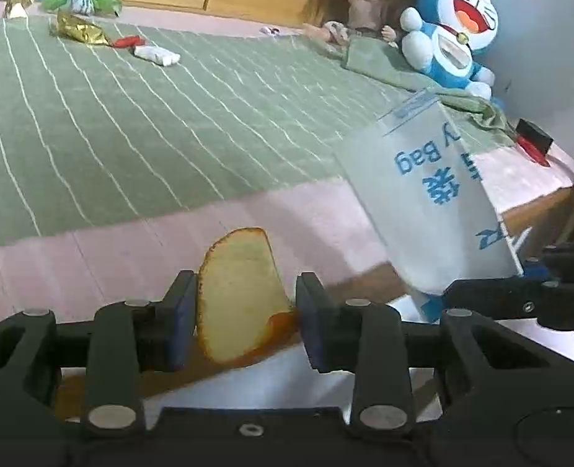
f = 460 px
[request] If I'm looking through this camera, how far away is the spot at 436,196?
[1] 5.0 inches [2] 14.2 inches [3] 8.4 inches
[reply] 3
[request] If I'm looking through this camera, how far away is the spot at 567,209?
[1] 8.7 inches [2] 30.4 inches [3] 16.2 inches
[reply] 2
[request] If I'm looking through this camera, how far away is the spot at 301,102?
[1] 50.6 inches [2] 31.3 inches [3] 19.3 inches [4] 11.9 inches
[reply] 3
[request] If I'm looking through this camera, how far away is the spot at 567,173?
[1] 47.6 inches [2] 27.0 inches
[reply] 2
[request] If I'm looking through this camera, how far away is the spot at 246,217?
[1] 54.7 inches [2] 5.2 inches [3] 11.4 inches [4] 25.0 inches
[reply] 3
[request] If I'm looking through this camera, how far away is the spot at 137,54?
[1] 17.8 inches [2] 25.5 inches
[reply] 1
